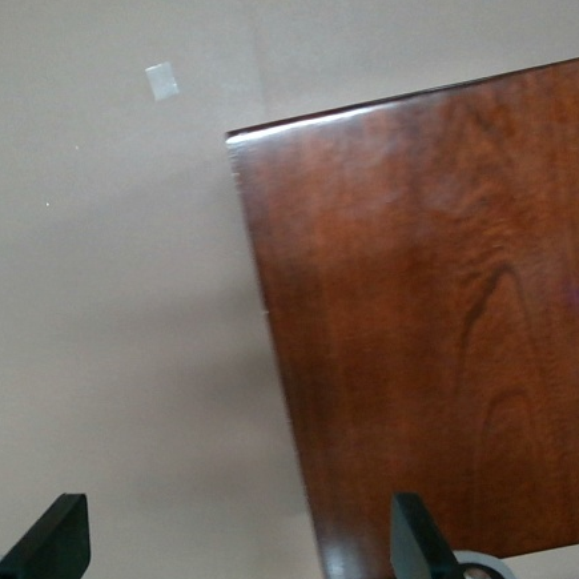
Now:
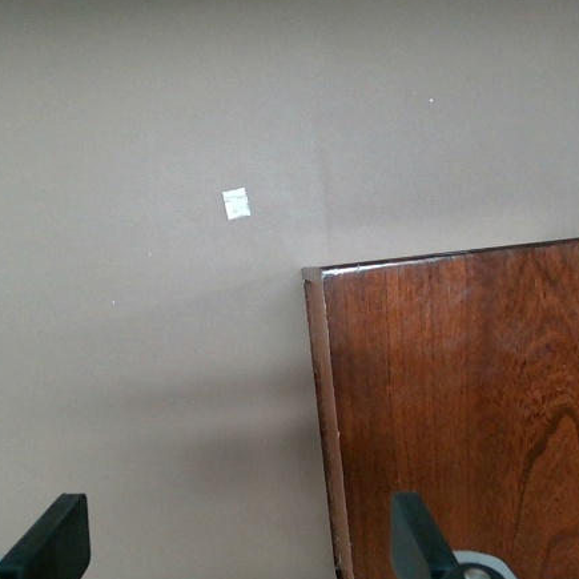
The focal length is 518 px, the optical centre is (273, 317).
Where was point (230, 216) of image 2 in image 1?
[158, 96]
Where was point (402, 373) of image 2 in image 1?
[326, 242]
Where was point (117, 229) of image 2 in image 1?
[37, 123]
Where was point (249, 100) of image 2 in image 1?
out of view
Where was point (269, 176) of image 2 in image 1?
[194, 45]
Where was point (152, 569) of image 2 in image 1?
[129, 464]
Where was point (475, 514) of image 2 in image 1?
[414, 381]
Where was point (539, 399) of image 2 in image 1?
[476, 258]
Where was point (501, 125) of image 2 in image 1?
out of view
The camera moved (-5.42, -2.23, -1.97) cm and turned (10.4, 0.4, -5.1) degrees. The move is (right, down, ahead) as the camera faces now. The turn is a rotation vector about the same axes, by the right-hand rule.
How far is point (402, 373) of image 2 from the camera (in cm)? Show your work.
Match in image 1: (326, 242)
Lens distortion: small
Without the rotation = (326, 242) rotated by (-10.4, -0.4, 5.1) degrees = (324, 341)
Parallax in x = 324 − 402 = -78 px
Pixels from centre = 324 − 273 = 51 px
Depth = (focal length × move right − pixels from centre × move ahead) / parallax = (518 × (-5.42) − 51 × (-1.97)) / (-78) = (-2807.56 − (-100.47)) / (-78) = -2707.09 / (-78) = 34.7 cm
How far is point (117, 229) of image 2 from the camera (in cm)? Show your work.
Match in image 1: (37, 123)
Lens distortion: small
Without the rotation = (37, 123) rotated by (-10.4, -0.4, 5.1) degrees = (58, 205)
Parallax in x = 58 − 117 = -59 px
Pixels from centre = 58 − 273 = -215 px
Depth = (focal length × move right − pixels from centre × move ahead) / parallax = (518 × (-5.42) − (-215) × (-1.97)) / (-59) = (-2807.56 − 423.55) / (-59) = -3231.11 / (-59) = 54.8 cm
